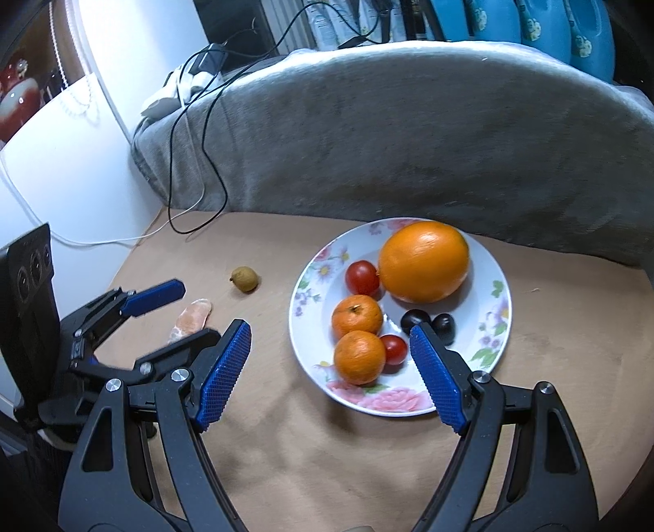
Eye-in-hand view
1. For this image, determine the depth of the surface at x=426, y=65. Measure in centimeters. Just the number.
13.5
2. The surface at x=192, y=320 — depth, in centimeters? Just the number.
24.3
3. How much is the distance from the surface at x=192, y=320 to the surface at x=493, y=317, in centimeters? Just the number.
28.9
